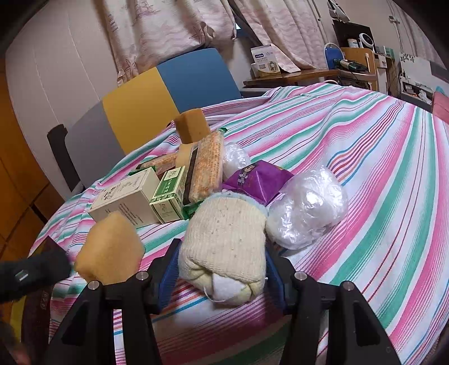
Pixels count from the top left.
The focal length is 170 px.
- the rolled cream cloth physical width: 4.9cm
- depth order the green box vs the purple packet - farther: the green box
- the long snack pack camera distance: 17.5cm
